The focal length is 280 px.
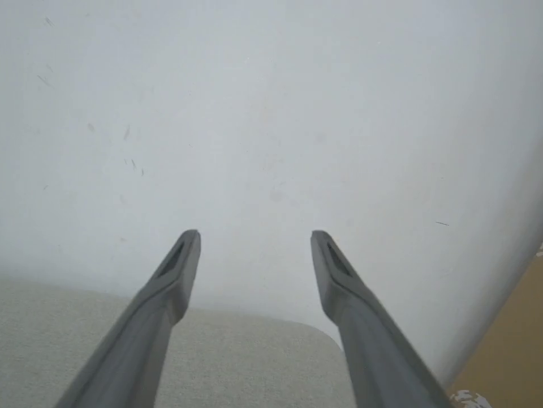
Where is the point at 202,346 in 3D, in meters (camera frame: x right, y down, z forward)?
(-0.099, 0.202, 0.377)

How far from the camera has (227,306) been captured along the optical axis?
2.020ft

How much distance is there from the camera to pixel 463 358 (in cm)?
72.0

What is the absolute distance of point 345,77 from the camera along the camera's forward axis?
519 millimetres

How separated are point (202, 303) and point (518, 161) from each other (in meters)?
0.740

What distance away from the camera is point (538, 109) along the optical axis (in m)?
0.576

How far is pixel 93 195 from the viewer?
0.525 m

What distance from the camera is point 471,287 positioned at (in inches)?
25.99

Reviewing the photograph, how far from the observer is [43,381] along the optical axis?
0.258 m

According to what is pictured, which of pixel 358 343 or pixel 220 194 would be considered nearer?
pixel 358 343

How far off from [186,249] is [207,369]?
319 mm

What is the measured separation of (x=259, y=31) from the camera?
48.5 cm

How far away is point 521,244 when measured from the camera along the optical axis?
2.116 ft

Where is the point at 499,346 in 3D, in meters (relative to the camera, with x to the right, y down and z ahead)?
(0.513, 0.318, 0.607)

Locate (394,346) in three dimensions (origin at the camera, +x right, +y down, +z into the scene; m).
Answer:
(0.029, 0.033, 0.063)

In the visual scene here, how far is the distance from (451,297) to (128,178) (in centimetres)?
76.6

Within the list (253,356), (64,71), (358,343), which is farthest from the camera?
(64,71)

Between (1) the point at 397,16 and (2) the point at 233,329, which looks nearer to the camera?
(2) the point at 233,329

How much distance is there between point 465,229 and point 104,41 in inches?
30.91

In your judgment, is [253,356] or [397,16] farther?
[397,16]

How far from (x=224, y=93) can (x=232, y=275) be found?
36.0 centimetres

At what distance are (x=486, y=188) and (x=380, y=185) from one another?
236 millimetres

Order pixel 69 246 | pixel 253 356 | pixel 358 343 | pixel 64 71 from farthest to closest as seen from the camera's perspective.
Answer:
pixel 69 246
pixel 64 71
pixel 253 356
pixel 358 343
